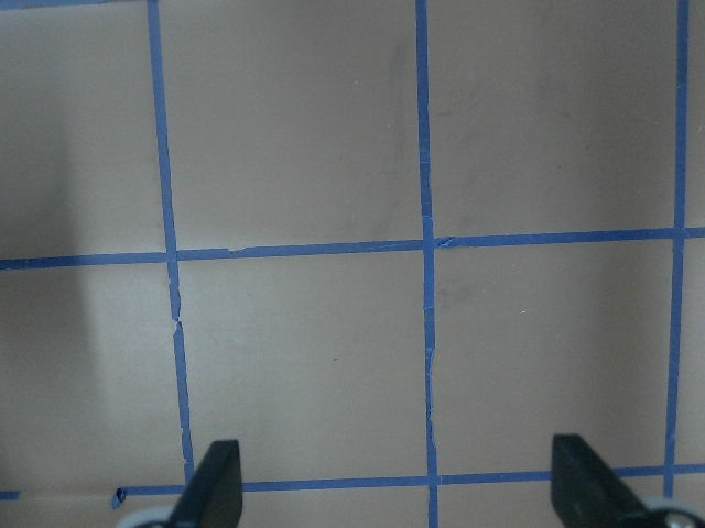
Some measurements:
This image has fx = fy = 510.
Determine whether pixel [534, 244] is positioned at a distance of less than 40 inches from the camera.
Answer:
Yep.
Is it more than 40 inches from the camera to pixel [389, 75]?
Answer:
Nope.
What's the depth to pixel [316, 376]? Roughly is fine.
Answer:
Approx. 20 inches.
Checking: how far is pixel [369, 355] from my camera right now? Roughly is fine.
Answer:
Approx. 19 inches.
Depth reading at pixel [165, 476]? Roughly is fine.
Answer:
Approx. 20 inches.
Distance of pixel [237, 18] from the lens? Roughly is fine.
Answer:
Approx. 18 inches.
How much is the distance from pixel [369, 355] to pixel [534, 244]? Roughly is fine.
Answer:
Approx. 7 inches.
